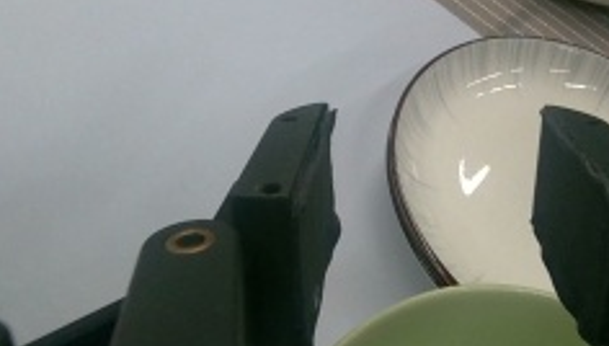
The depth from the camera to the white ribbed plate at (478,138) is 274 millimeters.
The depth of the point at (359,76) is 310 millimeters.
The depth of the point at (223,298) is 68 millimeters.
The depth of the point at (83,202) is 252 millimeters.
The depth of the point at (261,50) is 314 millimeters.
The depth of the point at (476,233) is 244 millimeters.
